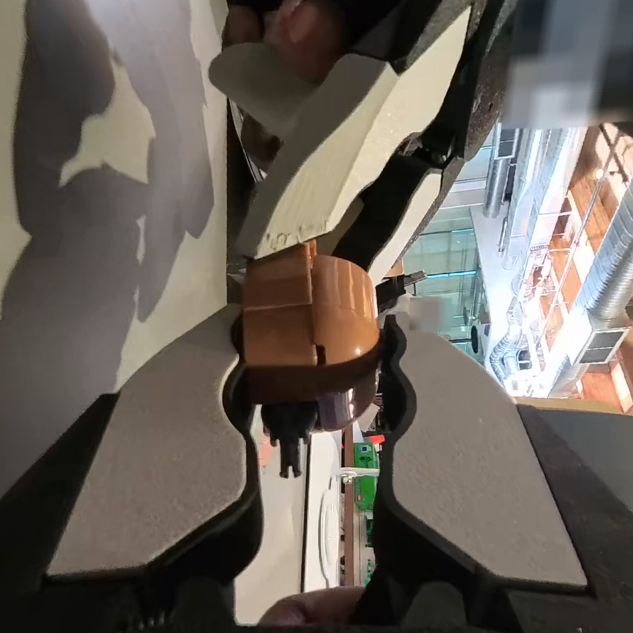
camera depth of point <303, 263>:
11.6 centimeters
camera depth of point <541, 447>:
8.2 centimeters
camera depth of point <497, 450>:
8.1 centimeters
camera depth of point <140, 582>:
6.0 centimeters
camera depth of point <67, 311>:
14.3 centimeters
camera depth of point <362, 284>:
11.9 centimeters
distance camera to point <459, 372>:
10.1 centimeters
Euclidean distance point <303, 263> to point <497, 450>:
6.2 centimeters
